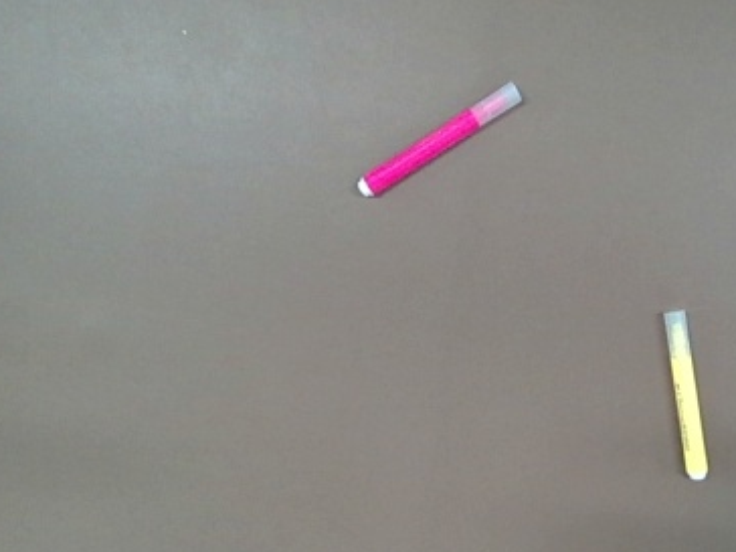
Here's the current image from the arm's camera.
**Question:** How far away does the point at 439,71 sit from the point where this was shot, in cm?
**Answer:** 57.9 cm

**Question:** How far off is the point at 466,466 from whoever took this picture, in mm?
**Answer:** 598 mm

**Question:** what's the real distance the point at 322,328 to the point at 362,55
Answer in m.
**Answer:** 0.202 m

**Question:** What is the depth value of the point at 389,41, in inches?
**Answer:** 23.0 in

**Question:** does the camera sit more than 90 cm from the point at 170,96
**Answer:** no

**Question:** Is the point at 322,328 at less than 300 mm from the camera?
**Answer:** no

